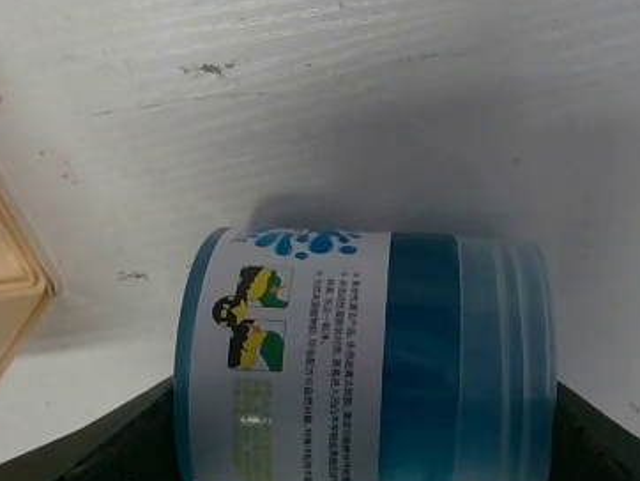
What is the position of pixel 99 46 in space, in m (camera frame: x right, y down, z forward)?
(-0.046, -0.041, 0.158)

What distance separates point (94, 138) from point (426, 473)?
108 mm

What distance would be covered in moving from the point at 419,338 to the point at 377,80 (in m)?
0.06

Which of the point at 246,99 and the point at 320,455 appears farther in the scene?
the point at 246,99

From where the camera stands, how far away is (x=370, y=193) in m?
0.17

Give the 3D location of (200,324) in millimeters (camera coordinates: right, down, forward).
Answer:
(-21, 15, 127)

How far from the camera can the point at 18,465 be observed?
96mm

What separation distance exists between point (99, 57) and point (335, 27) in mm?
52

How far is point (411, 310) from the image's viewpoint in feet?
0.41

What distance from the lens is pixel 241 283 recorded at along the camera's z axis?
0.13 meters

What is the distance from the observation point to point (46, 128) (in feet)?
0.56

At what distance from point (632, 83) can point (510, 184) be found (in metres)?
0.03

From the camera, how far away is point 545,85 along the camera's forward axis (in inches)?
5.82

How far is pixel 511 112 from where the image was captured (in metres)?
0.15

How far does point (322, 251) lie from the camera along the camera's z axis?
135mm

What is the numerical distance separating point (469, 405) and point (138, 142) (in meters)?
0.10

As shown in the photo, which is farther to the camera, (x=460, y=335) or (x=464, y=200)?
(x=464, y=200)

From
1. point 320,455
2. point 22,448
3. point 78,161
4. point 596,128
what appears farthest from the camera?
point 22,448

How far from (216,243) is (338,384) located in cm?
4.0

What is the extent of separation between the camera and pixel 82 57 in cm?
16.0

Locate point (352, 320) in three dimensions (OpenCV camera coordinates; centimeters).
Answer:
(0.6, 1.5, 12.4)

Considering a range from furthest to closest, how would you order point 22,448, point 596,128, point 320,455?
point 22,448
point 596,128
point 320,455

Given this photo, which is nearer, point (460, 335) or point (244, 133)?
point (460, 335)
